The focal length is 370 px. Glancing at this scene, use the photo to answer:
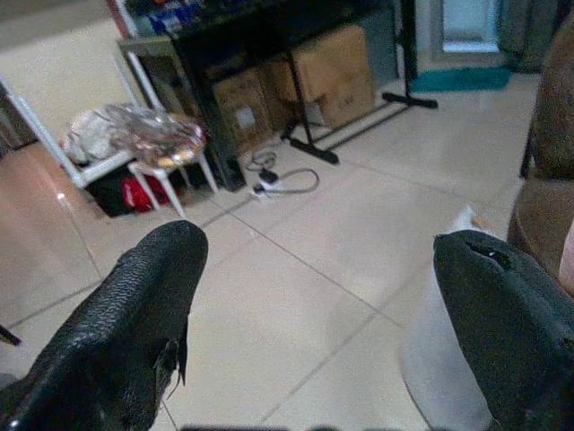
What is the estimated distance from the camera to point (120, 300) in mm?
63

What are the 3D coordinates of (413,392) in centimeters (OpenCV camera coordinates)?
(26.2, 38.7, 79.2)

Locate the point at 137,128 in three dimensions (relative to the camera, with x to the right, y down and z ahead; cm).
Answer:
(-61.4, -34.1, 142.0)

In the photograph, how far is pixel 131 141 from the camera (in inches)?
57.37

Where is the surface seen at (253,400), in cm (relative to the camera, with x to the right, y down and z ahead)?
(-9.9, 45.1, 88.2)

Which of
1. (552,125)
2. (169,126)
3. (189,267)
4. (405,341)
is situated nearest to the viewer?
(189,267)

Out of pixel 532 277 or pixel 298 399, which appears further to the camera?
pixel 298 399

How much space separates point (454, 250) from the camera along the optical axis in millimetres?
90

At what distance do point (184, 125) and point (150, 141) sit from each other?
0.147 meters

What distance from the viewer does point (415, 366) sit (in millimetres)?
755

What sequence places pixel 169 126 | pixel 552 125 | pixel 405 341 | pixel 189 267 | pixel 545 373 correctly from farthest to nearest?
1. pixel 169 126
2. pixel 405 341
3. pixel 552 125
4. pixel 189 267
5. pixel 545 373

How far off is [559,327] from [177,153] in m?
1.505

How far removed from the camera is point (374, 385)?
840 mm

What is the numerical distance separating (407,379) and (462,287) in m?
0.834

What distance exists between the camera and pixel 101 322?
6.0 centimetres

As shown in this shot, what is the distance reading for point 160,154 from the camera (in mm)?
1439

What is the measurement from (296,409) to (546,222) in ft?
2.131

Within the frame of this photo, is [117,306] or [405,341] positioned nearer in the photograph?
[117,306]

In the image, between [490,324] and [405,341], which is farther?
[405,341]

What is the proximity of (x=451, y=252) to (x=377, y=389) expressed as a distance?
0.849 meters

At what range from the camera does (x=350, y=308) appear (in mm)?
1014

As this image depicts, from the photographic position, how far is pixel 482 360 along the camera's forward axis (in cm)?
7.9

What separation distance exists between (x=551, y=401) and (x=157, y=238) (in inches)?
3.22
